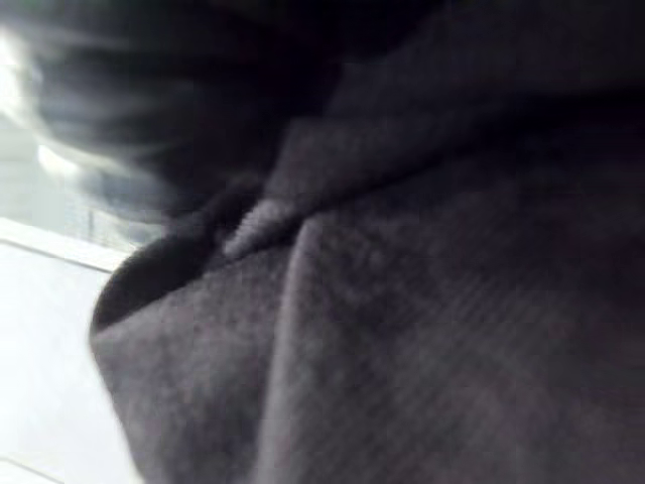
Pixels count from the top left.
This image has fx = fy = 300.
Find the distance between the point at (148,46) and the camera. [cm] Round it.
The camera is 4 cm from the point at (148,46).

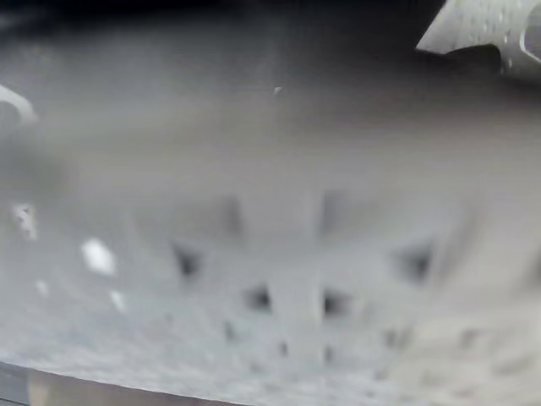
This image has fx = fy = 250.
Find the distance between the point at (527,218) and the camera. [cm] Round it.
The camera is 10 cm from the point at (527,218).

